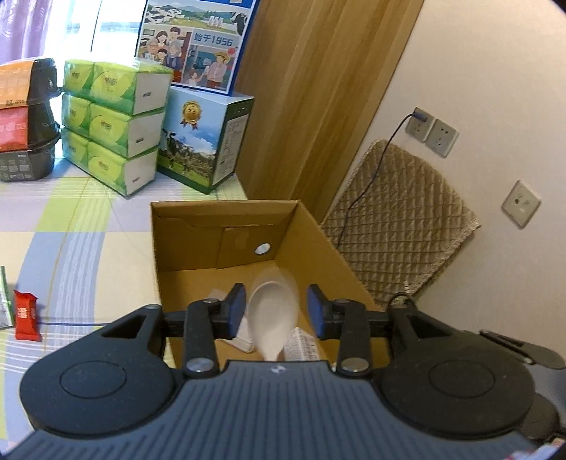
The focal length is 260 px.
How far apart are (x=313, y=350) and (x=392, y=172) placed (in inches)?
23.02

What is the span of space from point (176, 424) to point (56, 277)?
38.9 cm

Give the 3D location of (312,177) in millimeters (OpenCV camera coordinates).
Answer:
(116, -163, 886)

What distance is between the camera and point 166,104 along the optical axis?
0.43m

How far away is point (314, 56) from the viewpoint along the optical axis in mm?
587

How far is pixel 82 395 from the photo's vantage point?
38 millimetres

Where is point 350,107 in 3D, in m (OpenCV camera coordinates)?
(0.227, -0.367, 0.749)

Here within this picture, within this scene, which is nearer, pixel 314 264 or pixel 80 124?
pixel 314 264

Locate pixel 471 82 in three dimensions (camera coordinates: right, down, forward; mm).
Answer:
(521, -383, 488)

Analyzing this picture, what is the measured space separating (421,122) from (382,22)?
13.01 inches

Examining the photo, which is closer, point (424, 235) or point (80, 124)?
point (80, 124)

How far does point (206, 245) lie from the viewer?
1.187 feet

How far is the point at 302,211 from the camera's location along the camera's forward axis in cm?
37.8

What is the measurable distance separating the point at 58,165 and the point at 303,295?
0.61m

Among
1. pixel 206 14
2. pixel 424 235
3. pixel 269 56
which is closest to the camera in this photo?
pixel 206 14

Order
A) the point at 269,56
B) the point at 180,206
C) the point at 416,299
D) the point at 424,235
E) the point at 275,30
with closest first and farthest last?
the point at 180,206 → the point at 275,30 → the point at 269,56 → the point at 424,235 → the point at 416,299

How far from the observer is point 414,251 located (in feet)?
2.07

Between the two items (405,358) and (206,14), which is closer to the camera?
(405,358)

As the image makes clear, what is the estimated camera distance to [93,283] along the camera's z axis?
304 mm

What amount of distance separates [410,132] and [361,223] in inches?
12.87

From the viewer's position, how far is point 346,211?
2.749ft

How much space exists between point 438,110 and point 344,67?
0.972ft

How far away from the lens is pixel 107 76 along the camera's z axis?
0.33 metres
